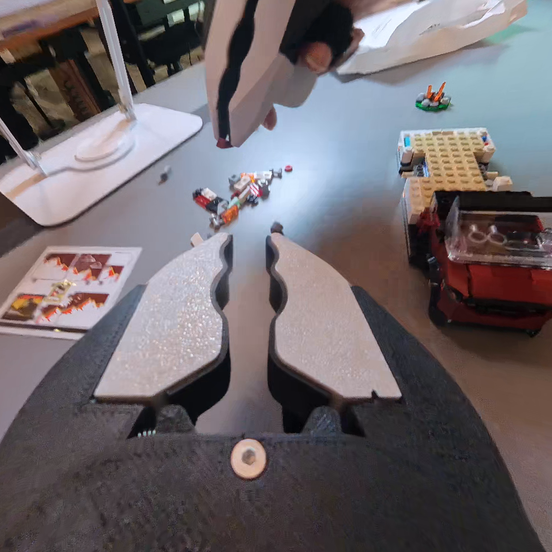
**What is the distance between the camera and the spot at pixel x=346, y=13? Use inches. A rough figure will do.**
It's 6in away.

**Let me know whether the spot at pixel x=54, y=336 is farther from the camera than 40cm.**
No.

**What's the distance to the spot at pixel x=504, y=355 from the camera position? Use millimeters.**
It's 166mm away.

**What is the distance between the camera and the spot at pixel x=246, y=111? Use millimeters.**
Its depth is about 167mm.

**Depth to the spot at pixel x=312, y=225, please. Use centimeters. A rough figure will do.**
I'd estimate 23cm.

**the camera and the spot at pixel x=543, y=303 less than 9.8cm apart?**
No.

